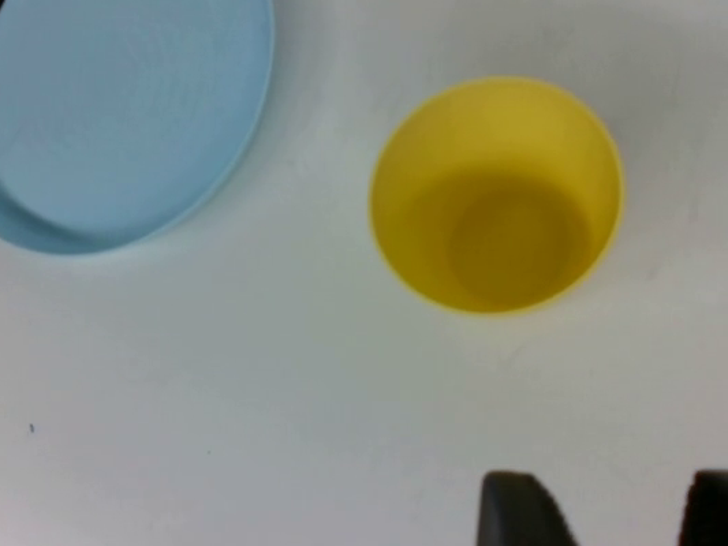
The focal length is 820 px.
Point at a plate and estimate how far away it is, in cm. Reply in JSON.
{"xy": [99, 93], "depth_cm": 41.9}
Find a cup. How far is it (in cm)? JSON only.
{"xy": [496, 189], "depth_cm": 34.8}
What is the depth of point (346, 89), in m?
0.383
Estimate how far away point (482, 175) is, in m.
0.346
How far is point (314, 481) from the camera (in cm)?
36.0
